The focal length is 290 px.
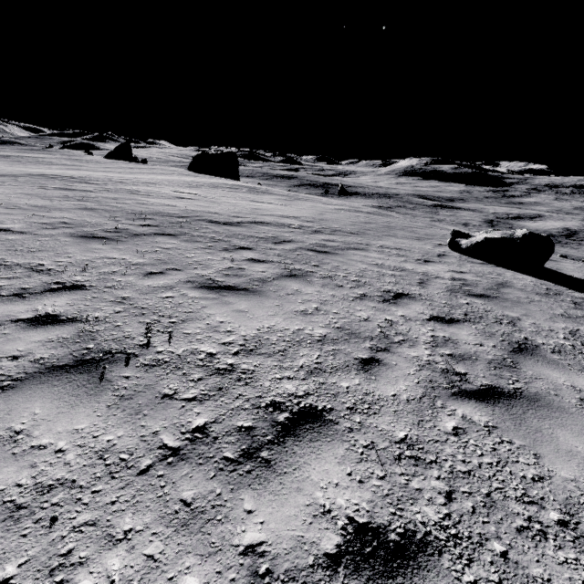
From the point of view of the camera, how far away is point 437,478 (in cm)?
226

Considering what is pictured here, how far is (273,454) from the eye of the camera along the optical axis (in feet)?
7.38

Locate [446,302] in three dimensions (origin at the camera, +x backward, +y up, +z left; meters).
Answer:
(-5.99, -0.22, -3.17)

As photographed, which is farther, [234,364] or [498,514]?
[234,364]

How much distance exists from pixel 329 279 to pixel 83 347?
4499 mm

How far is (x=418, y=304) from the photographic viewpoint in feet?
18.6

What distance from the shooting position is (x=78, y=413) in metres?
2.38

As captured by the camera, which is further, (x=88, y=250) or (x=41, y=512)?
(x=88, y=250)

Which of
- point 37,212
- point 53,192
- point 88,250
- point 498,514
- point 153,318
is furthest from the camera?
point 53,192

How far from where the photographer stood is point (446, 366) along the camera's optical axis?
3766 mm

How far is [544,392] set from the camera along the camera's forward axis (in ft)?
11.5

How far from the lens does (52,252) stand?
576 cm

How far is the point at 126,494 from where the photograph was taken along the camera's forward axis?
6.11 feet

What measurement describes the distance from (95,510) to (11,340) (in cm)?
242

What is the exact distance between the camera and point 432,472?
2301 mm

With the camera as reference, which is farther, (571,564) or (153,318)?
(153,318)

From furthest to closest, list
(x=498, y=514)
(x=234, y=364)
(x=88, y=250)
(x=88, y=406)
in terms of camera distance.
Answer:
(x=88, y=250) → (x=234, y=364) → (x=88, y=406) → (x=498, y=514)

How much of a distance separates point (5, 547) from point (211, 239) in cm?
721

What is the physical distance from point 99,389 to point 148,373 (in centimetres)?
41

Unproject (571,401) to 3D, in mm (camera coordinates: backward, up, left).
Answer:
(-3439, -1284, -3294)

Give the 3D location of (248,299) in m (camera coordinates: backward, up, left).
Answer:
(-4.84, -0.13, 0.72)

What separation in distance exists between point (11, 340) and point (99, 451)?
202cm

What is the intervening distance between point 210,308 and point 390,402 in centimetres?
276
